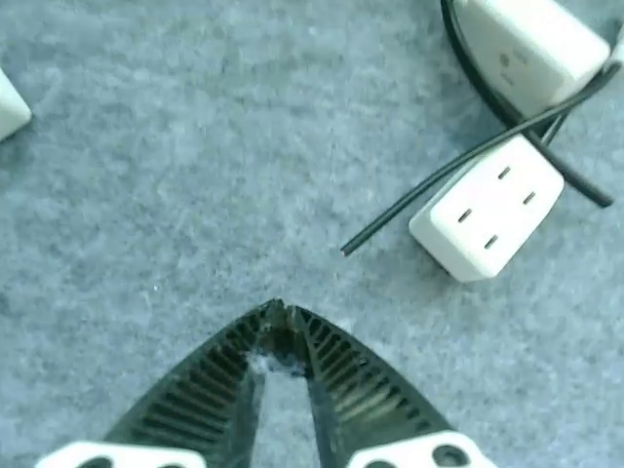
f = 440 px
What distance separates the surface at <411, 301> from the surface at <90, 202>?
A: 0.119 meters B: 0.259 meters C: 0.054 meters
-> A
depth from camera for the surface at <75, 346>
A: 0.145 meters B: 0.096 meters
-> A
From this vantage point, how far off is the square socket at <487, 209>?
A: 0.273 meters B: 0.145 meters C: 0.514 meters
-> B
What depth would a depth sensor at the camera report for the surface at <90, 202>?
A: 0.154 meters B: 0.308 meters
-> A
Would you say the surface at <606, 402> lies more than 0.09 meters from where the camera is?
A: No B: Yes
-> B
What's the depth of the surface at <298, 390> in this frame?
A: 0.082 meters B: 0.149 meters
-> B
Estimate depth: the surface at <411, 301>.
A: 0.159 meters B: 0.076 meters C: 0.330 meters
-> A
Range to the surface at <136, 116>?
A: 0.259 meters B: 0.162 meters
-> B
